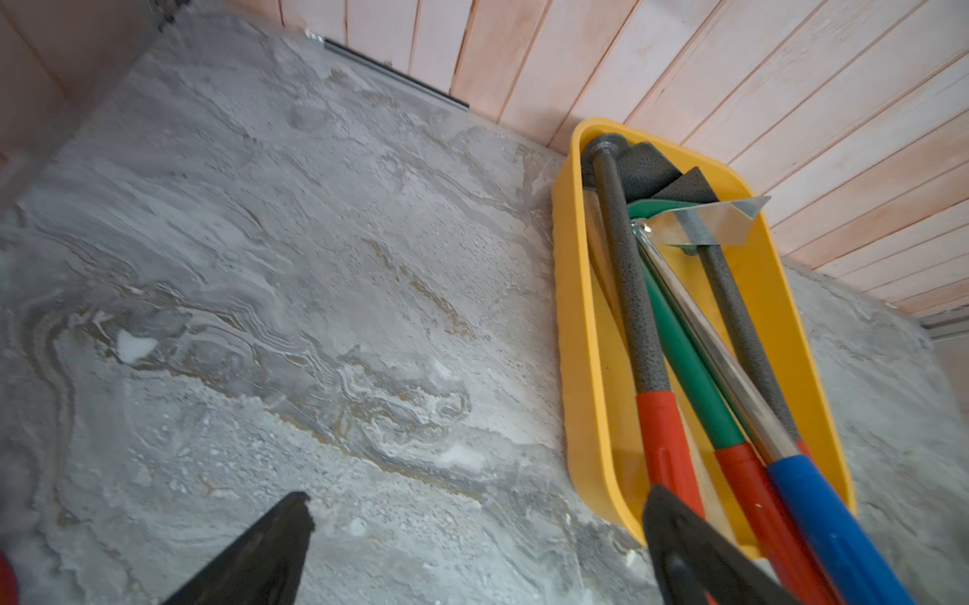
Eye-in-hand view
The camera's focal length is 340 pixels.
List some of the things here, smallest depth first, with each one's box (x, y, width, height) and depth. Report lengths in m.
- metal tool with blue handle: [633, 219, 281, 386], 0.180 m
- yellow plastic bin: [552, 118, 304, 440], 0.213 m

